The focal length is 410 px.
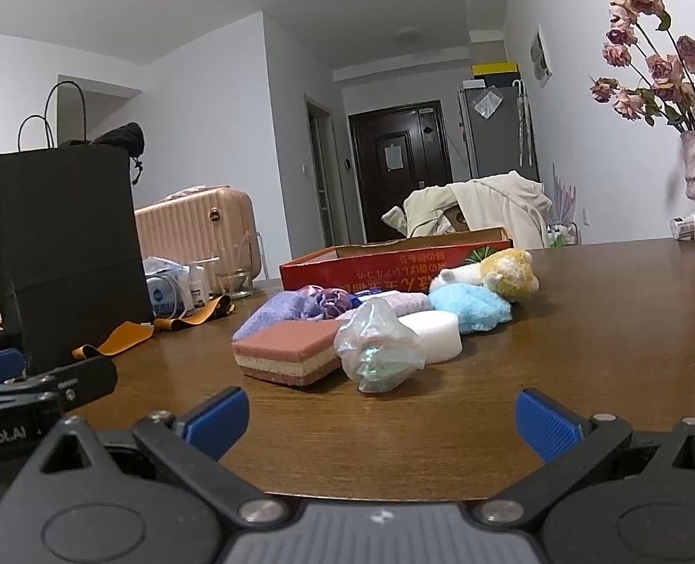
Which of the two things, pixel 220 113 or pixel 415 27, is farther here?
pixel 415 27

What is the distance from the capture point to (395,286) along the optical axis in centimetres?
54.2

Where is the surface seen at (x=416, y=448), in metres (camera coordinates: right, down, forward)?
(0.037, 0.092, 0.211)

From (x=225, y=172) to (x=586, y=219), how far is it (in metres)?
2.645

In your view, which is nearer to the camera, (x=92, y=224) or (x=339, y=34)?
(x=92, y=224)

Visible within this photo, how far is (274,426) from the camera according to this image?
26.4 cm

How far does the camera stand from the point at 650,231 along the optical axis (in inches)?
42.83

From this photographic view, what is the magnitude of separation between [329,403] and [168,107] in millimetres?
3716

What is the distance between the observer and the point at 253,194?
3.140 meters

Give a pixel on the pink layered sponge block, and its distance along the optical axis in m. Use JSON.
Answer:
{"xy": [286, 352], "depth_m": 0.314}

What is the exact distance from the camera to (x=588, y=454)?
0.066m

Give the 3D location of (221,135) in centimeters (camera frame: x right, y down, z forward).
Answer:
(-105.0, -120.0, 311.1)

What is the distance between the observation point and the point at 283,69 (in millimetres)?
3227

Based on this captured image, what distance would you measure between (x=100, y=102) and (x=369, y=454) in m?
4.419

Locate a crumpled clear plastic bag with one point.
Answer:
(380, 346)

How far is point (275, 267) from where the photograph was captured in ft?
10.568

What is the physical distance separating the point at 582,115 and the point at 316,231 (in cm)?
258.6

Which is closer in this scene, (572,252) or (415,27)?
(572,252)

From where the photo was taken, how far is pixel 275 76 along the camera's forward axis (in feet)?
10.071
